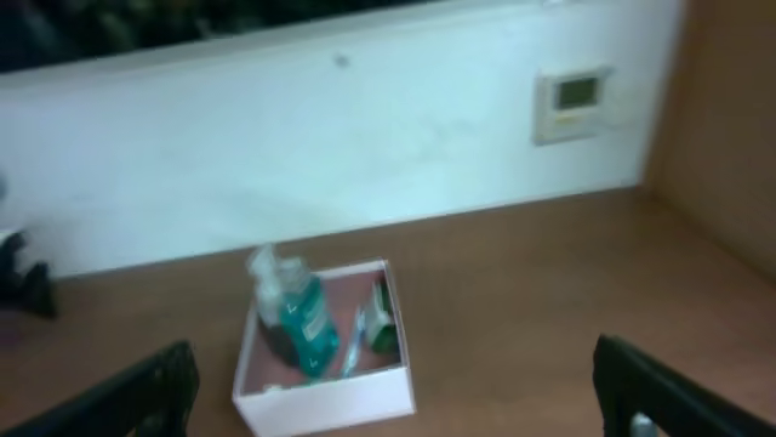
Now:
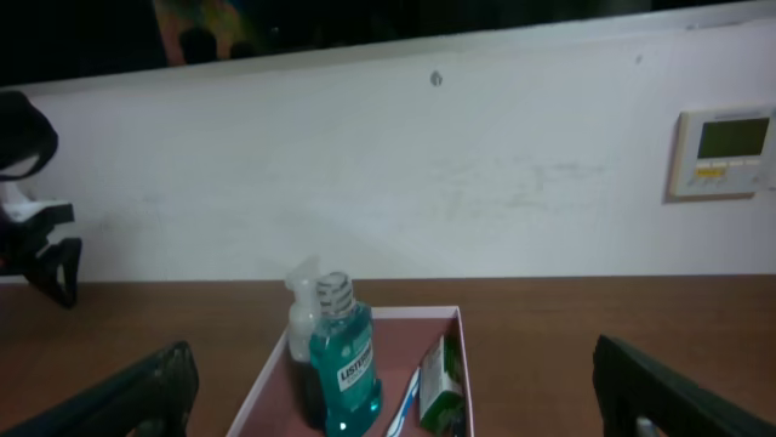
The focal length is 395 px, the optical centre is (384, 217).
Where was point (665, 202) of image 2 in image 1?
[533, 145]
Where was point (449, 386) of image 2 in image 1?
[387, 321]
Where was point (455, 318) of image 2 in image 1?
[382, 270]
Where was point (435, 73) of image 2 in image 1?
[340, 55]
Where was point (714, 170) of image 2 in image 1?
[566, 119]
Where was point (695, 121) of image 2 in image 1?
[548, 82]
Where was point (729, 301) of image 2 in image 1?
[578, 215]
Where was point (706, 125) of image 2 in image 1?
[556, 85]
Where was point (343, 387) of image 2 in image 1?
[311, 338]
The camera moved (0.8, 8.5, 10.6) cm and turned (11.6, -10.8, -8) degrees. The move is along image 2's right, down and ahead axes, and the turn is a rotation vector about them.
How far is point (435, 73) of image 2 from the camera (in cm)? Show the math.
In image 1: (340, 55)
Lens distortion: small
With the camera's turn undone = (340, 55) rotated by (-11.6, 10.8, 8) degrees = (431, 143)
Shift in y = 143 - 73 = 70 px
Pixels from centre = 143 - 217 = -74 px
Depth = (focal length * move down - pixels from centre * move ahead) / shift = (395 * 8.5 - (-74) * 10.6) / 70 = (3357.5 - (-784.4)) / 70 = 4141.9 / 70 = 59.2 cm
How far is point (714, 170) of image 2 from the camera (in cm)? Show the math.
In image 1: (566, 119)
Lens distortion: small
With the camera's turn undone = (566, 119) rotated by (-11.6, 10.8, 8) degrees = (668, 228)
Shift in y = 228 - 170 = 58 px
Pixels from centre = 228 - 217 = 11 px
Depth = (focal length * move down - pixels from centre * move ahead) / shift = (395 * 8.5 - 11 * 10.6) / 58 = (3357.5 - 116.6) / 58 = 3240.9 / 58 = 55.9 cm
